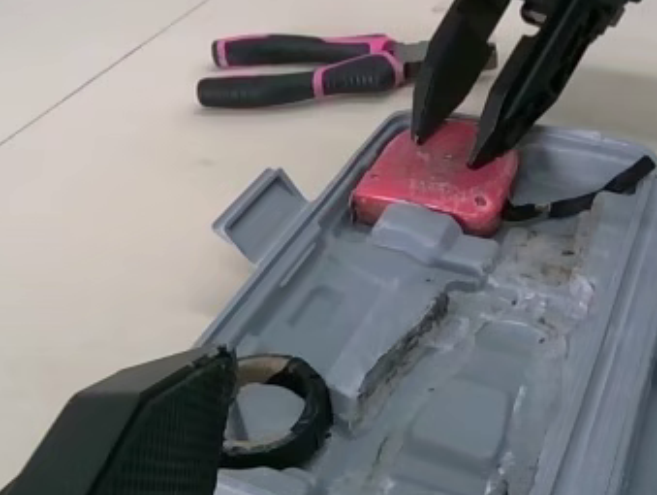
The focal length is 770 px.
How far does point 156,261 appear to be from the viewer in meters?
0.320

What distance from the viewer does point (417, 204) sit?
296 mm

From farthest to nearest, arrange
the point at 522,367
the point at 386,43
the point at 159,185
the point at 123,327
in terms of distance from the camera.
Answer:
1. the point at 386,43
2. the point at 159,185
3. the point at 123,327
4. the point at 522,367

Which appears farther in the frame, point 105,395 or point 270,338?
point 270,338

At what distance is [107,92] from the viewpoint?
0.440 m

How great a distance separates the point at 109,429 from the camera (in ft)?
0.236

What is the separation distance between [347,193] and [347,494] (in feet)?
0.442

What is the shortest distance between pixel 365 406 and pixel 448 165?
11.6cm

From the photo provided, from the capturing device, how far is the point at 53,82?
1.495 ft

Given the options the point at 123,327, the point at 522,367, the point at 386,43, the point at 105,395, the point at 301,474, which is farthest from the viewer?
the point at 386,43

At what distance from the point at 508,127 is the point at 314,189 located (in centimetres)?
9.2

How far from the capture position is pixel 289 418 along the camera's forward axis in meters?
0.232

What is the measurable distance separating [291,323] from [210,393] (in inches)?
6.80

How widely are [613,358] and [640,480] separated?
0.041 metres

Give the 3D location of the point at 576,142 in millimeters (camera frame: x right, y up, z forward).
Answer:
(103, 44, 311)

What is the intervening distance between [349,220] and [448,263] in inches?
1.96

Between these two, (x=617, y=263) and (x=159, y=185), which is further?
(x=159, y=185)

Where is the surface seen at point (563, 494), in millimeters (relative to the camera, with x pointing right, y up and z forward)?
(61, -64, 189)

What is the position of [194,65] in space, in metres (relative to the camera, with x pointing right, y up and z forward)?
(-0.075, 0.102, 0.453)

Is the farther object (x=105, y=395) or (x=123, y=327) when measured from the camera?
(x=123, y=327)

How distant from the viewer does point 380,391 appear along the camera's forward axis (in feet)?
0.782

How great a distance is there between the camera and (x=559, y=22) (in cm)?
29.1

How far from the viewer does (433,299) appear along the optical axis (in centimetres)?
25.6
